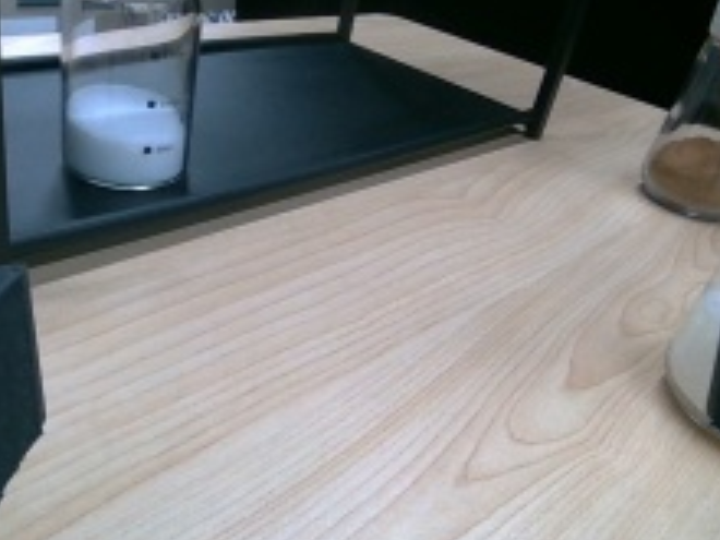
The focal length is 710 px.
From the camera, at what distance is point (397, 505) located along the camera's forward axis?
0.22 meters

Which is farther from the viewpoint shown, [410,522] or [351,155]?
[351,155]

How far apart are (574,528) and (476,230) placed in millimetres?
198

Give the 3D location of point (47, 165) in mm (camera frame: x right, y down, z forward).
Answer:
(-155, -52, 338)

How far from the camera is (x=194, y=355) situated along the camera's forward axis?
26.2cm

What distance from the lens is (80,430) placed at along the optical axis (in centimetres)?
21.8

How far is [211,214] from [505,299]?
0.15m

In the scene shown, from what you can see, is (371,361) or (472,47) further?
(472,47)

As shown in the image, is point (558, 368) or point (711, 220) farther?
point (711, 220)

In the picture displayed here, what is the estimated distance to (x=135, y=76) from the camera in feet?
1.02

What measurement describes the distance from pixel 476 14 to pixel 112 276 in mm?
942

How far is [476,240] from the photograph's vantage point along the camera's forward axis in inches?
15.34

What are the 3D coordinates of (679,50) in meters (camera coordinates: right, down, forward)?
(0.394, -0.273, 0.908)

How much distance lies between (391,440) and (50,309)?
0.455 ft

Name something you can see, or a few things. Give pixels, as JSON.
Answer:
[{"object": "small glass shaker", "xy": [129, 50]}]

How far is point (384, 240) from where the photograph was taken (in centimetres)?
36.9

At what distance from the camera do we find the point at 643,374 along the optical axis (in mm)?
313

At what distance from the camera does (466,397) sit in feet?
0.90
